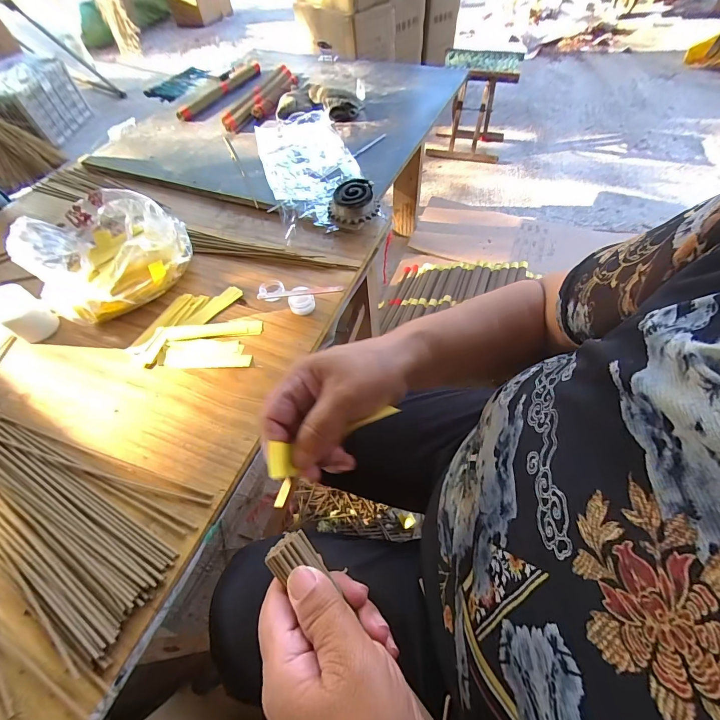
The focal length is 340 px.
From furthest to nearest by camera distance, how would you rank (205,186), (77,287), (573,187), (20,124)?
(20,124) > (573,187) > (205,186) > (77,287)

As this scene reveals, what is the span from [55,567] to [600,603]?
1.497 ft

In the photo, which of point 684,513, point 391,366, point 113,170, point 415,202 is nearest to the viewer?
point 684,513

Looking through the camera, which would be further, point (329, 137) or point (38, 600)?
point (329, 137)

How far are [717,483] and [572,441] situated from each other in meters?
0.064

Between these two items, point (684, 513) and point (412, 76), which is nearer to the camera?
point (684, 513)

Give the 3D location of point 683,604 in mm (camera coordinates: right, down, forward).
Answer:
(107, 81, 114)

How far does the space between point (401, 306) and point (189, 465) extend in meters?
0.726

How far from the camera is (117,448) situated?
1.326ft

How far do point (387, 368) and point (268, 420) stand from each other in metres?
0.083

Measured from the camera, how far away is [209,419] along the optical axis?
42.1 centimetres

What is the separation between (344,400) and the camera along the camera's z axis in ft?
0.687

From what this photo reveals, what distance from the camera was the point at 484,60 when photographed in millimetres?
1248

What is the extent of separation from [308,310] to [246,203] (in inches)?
11.83

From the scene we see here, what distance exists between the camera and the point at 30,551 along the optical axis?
0.347m

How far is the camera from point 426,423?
16.40 inches

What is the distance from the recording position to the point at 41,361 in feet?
1.589

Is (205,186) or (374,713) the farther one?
(205,186)

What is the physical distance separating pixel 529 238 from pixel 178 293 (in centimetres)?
109.1

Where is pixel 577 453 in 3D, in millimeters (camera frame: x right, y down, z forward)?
(112, 48, 176)

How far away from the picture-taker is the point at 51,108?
179.7 cm

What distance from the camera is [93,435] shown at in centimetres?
41.4

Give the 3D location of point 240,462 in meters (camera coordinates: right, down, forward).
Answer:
(-0.137, 0.117, 0.391)
